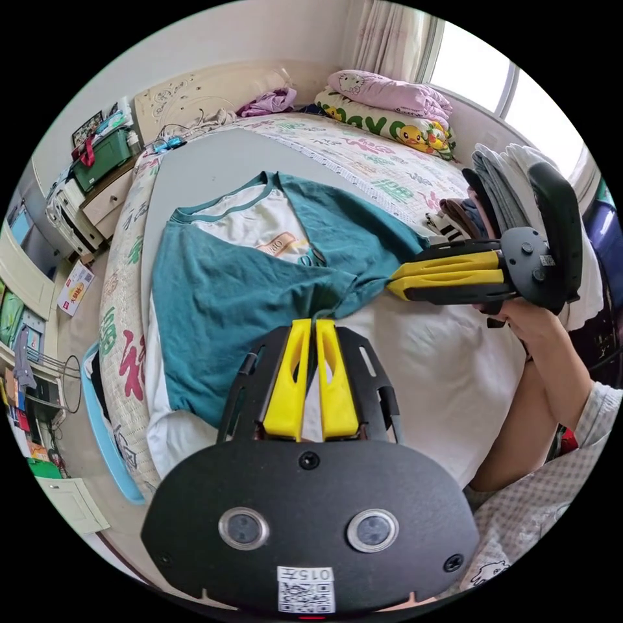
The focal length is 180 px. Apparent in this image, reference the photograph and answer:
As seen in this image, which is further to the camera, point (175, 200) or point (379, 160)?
point (379, 160)

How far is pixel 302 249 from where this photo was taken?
0.23m

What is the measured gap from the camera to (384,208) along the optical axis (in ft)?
0.97

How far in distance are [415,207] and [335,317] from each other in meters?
0.34

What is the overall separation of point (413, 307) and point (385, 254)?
0.08 metres

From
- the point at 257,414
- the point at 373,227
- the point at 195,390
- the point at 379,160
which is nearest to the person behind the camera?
the point at 257,414

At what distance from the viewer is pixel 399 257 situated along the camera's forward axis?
22.7cm

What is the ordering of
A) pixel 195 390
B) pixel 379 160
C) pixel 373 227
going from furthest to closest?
pixel 379 160
pixel 373 227
pixel 195 390

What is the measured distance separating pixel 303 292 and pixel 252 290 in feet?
0.19

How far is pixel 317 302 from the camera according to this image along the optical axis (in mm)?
183

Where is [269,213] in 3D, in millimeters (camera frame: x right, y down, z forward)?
(-69, -163, 255)

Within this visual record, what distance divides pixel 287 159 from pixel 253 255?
37.0 cm

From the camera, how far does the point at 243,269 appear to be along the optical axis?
204 millimetres

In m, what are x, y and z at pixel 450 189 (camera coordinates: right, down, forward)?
(0.475, -0.440, 0.424)

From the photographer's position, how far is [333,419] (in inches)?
2.47

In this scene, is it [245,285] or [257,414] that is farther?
[245,285]

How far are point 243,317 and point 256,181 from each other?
0.994 ft

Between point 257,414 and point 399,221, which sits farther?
point 399,221

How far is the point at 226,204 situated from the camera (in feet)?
0.85

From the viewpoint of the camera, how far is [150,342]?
164mm

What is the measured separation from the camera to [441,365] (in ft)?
0.58

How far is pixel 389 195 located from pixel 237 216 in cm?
32.3

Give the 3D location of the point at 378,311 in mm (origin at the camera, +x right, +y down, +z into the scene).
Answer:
(74, -6, 199)
